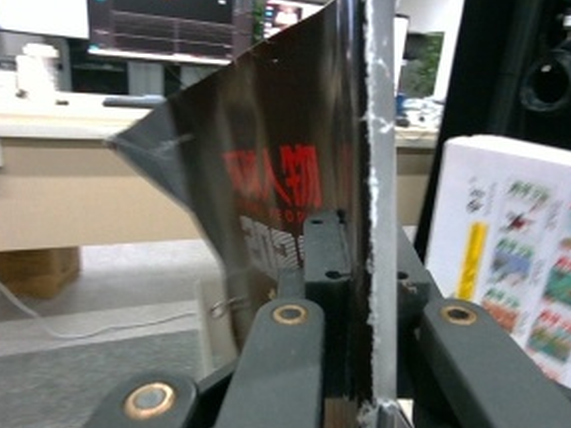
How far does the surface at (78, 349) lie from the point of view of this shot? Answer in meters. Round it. The depth is 1.44 meters.
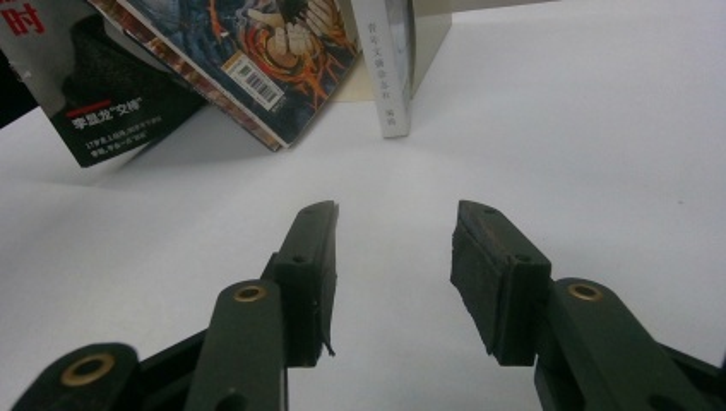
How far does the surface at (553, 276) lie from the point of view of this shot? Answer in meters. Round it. The depth is 0.15 meters.
